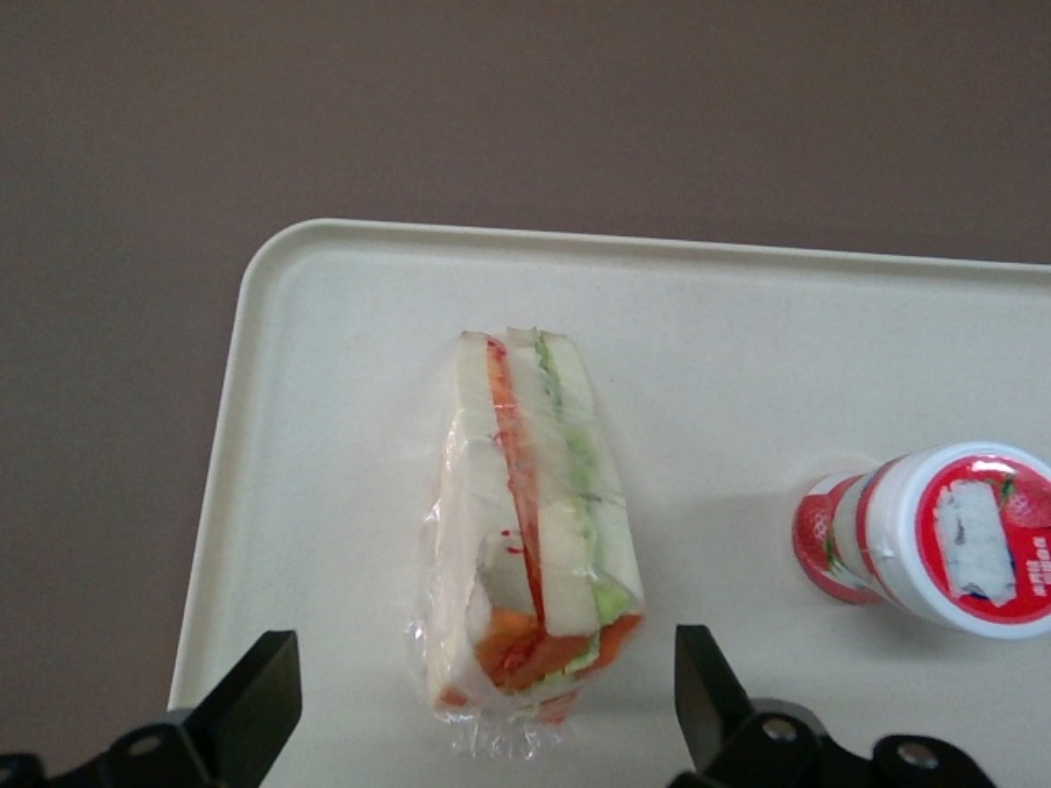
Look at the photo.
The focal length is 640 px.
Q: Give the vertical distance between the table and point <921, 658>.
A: It's 0.000 metres up.
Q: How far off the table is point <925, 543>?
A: Its height is 0.084 metres.
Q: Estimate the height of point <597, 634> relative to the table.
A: Its height is 0.099 metres.
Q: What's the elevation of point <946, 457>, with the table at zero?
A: Its height is 0.084 metres.
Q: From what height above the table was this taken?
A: The camera is at 0.263 metres.
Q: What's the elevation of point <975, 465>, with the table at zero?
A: It's 0.084 metres up.
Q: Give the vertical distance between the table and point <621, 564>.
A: It's 0.096 metres up.
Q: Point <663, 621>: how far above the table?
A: It's 0.000 metres up.
